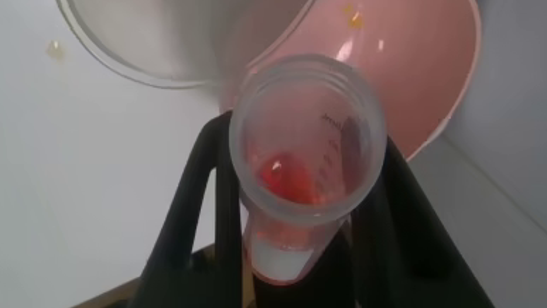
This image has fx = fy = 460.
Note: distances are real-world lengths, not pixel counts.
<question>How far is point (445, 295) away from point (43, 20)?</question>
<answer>Straight line: 21.4 centimeters.</answer>
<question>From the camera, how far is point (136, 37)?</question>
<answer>I'd say 24.1 centimeters.</answer>
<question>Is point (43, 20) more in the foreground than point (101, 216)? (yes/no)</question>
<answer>Yes</answer>
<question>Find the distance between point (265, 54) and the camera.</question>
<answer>19.3 centimeters, roughly.</answer>
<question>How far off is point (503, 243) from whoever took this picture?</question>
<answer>Point (503, 243) sits about 40.8 centimeters away.</answer>
